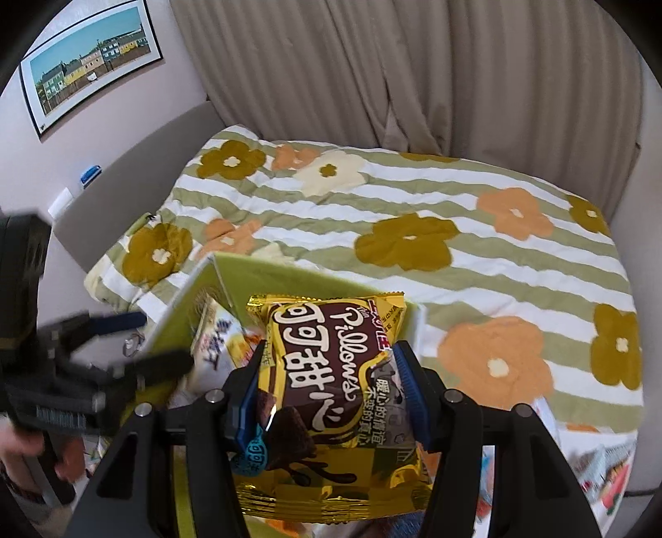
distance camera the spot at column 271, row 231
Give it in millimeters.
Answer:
801 millimeters
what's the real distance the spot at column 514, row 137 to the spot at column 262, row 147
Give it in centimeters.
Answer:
116.8 centimeters
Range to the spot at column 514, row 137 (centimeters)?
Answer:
74.7 centimeters
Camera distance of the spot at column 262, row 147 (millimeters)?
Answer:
1057 millimeters
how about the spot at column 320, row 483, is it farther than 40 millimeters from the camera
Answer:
yep
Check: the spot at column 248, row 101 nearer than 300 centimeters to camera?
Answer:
yep
